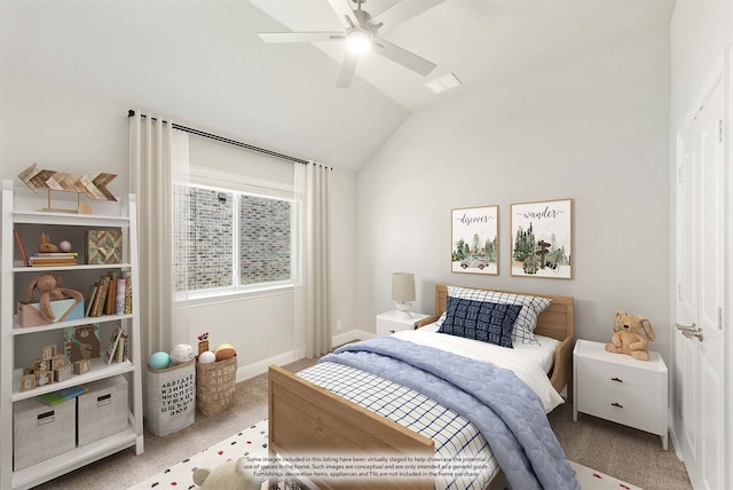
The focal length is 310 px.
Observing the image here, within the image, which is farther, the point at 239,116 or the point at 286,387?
the point at 239,116

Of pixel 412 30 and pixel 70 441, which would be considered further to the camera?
pixel 412 30

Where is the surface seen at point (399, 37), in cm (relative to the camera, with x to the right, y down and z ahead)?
(26, -165, 249)

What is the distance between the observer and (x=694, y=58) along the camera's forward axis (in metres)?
1.77

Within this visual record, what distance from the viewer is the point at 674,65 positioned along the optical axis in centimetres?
226

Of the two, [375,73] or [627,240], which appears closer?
[627,240]

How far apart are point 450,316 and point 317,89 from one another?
2.49 metres

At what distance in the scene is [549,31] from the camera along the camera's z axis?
7.96 ft

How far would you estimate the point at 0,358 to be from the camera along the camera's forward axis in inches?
63.9

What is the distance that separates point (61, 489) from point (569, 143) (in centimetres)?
431

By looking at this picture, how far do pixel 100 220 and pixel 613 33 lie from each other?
3.94 m

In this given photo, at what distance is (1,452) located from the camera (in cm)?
163

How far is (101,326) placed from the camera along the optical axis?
230 centimetres

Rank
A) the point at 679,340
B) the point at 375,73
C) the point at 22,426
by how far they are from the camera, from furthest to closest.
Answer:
the point at 375,73
the point at 679,340
the point at 22,426

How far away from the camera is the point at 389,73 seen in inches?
121

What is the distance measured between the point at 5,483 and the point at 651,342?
4.17 meters

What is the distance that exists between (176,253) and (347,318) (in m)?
2.34

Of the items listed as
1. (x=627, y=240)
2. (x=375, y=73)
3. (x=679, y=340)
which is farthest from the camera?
(x=375, y=73)

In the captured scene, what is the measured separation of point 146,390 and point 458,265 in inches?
119

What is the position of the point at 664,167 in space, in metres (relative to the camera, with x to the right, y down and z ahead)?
(2.26, -0.59, 2.39)

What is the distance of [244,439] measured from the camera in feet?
7.34

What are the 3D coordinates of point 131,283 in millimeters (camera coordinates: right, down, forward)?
(-1570, 256, 2098)

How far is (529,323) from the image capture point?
2.68m
